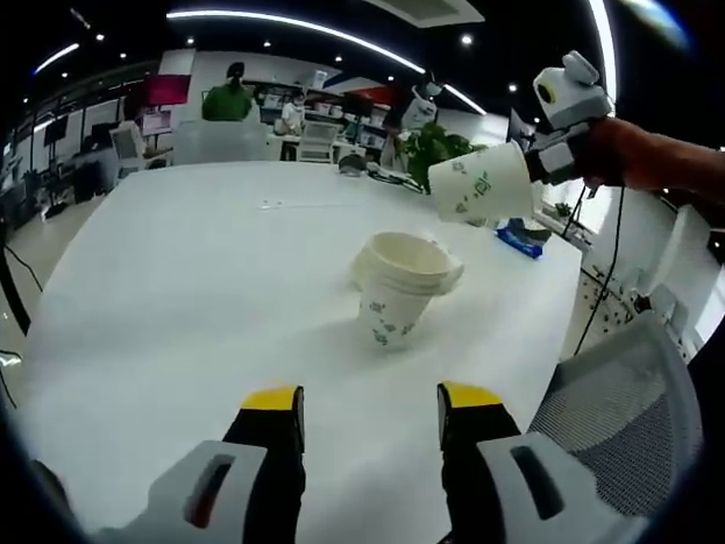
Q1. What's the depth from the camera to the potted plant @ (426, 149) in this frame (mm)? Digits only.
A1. 730

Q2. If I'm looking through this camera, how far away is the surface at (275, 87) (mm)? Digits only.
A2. 3727

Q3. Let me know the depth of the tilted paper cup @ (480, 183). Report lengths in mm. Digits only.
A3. 172

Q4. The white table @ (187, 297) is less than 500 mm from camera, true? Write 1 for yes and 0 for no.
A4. 1

